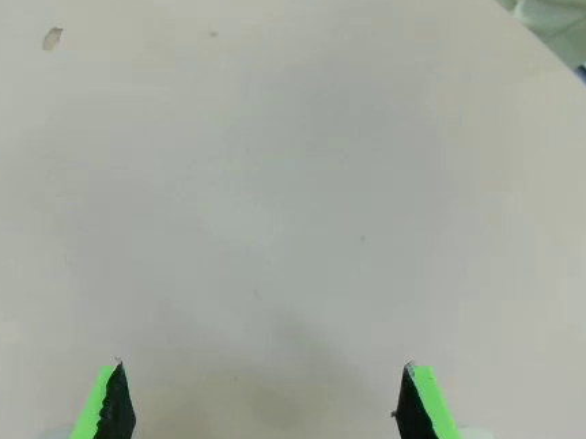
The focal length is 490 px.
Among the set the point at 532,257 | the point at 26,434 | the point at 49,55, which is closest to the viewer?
the point at 26,434

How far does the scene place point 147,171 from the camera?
0.25m

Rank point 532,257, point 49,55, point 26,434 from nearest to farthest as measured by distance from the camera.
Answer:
point 26,434, point 49,55, point 532,257

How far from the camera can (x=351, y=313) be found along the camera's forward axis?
26.0 cm

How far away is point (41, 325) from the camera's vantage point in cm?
22.5

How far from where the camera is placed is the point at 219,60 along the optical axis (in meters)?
0.27

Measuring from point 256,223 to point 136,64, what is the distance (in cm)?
11.4

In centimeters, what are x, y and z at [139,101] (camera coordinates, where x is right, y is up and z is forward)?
(-8.4, 6.6, 25.8)

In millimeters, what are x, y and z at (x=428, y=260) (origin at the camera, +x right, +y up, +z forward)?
(78, -23, 276)

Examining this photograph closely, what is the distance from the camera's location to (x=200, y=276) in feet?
0.81

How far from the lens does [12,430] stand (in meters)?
0.21

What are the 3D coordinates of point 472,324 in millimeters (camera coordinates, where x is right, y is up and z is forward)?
(106, -61, 275)

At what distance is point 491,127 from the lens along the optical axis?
30.4cm

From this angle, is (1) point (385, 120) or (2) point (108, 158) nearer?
(2) point (108, 158)

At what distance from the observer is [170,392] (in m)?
0.23

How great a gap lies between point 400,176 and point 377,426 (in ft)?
0.47

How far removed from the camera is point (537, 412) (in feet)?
0.90

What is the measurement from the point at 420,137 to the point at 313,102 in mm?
69

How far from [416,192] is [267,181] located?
8.8 cm

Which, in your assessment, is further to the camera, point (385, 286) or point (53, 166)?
point (385, 286)

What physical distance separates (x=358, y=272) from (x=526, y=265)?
0.382 ft

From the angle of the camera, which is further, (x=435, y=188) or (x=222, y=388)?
(x=435, y=188)

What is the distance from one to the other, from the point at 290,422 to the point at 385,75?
20.9 centimetres
